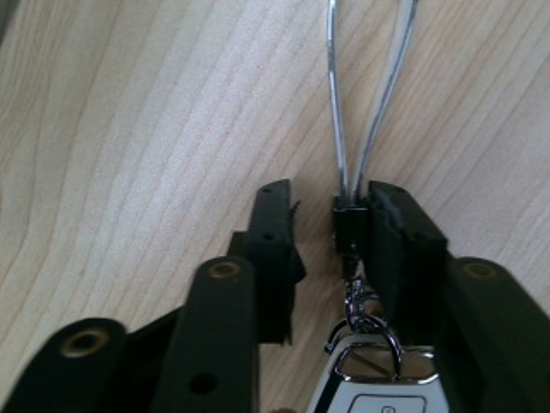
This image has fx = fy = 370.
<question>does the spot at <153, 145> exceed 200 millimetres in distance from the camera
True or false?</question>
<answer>false</answer>
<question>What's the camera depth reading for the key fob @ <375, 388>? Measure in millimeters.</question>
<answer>91 millimetres</answer>
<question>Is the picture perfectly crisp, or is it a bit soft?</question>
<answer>The picture is a bit soft and grainy, with fine detail not very crisp.</answer>
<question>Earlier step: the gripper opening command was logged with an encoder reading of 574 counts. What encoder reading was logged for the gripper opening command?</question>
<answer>The logged encoder reading was 574 counts.</answer>
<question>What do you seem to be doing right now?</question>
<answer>You seem to be picking up a key by the strap attached to it.</answer>
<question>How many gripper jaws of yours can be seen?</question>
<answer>Two of your gripper jaws can be seen.</answer>
